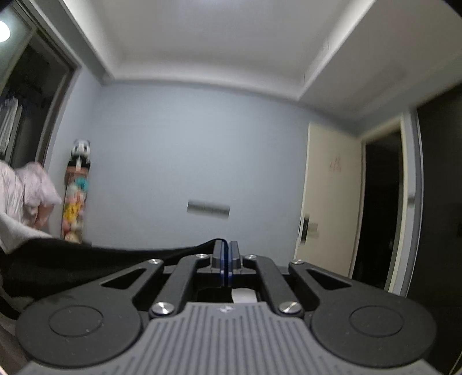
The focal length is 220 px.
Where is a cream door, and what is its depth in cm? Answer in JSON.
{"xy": [329, 213], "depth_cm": 241.7}
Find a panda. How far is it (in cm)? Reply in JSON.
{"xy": [80, 148], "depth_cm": 199.3}
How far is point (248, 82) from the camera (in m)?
2.362
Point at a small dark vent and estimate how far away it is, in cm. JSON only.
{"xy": [208, 208], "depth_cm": 227.1}
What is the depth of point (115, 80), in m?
2.226
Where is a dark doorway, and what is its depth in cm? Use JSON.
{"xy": [378, 213], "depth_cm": 221.3}
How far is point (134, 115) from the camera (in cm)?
222.6
